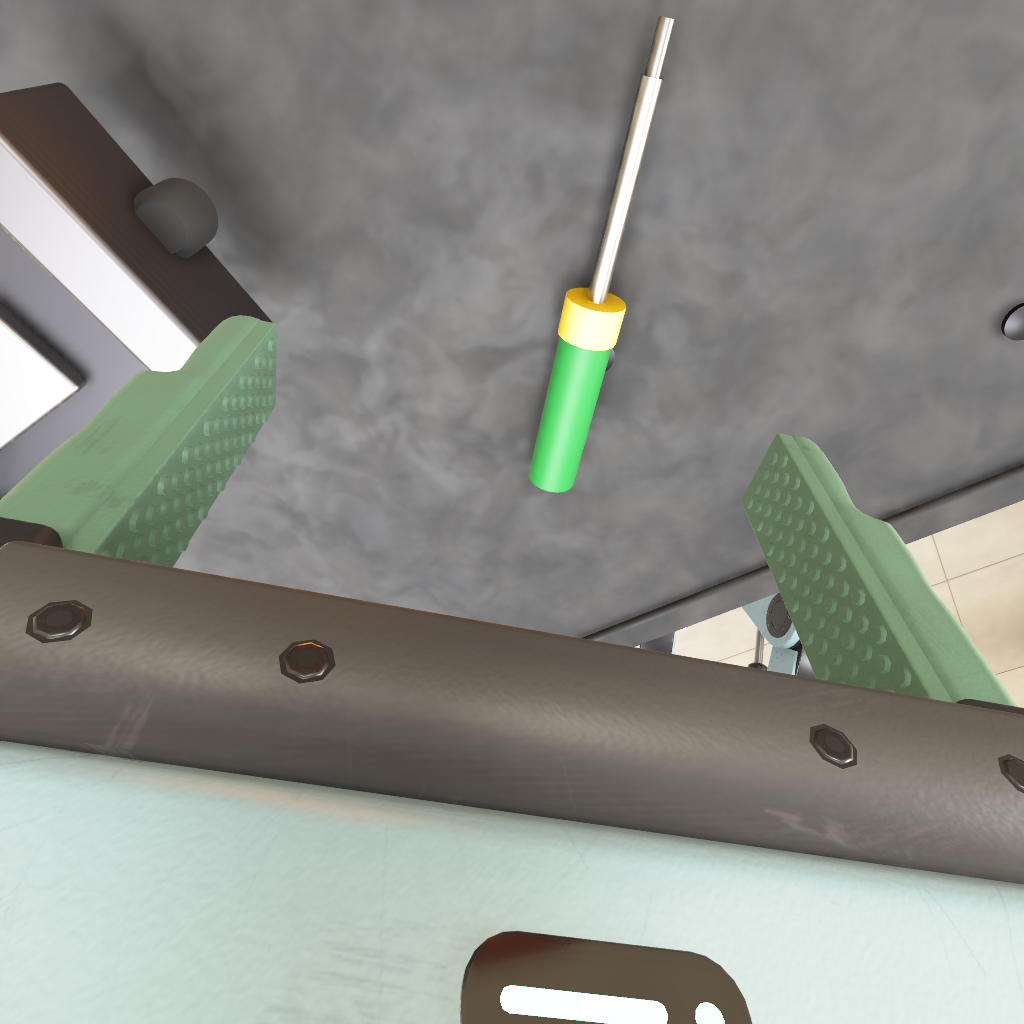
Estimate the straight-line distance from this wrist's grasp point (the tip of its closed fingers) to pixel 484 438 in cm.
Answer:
25.8

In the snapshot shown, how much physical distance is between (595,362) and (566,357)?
0.015 meters

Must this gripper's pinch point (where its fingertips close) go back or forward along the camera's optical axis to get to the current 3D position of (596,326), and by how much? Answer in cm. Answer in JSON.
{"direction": "forward", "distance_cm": 17.9}

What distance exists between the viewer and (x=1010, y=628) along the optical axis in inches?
62.60

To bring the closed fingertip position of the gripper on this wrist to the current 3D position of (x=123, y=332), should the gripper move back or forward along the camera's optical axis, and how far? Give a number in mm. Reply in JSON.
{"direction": "forward", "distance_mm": 113}

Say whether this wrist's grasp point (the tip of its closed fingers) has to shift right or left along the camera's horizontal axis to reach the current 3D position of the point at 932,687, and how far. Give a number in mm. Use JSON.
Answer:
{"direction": "right", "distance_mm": 56}

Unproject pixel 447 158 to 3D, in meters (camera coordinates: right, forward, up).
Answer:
(-0.030, 0.314, 0.166)

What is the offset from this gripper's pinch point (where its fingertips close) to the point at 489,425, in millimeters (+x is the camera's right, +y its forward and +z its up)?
(-17, 250, 31)

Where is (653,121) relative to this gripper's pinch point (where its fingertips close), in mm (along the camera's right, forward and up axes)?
(60, 152, 155)

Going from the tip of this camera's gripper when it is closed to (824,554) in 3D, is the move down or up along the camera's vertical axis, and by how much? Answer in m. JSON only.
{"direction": "down", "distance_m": 0.029}

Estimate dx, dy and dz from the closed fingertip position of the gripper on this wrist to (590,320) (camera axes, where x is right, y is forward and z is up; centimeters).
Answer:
(3.5, 17.7, 7.3)

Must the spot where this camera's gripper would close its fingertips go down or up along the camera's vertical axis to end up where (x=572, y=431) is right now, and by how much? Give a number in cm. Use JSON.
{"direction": "up", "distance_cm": 2.3}

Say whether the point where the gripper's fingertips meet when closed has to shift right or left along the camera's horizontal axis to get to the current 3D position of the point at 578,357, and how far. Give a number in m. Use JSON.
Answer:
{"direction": "right", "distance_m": 0.030}

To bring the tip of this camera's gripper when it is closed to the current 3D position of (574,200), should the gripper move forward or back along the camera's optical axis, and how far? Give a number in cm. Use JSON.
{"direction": "forward", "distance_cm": 17.3}

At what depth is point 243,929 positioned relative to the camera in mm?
42

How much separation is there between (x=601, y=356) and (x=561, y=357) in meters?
0.021

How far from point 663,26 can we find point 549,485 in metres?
0.221

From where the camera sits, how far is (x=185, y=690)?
0.054 meters

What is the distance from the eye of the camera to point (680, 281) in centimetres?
34.7

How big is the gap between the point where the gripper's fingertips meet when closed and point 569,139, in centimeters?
21.8
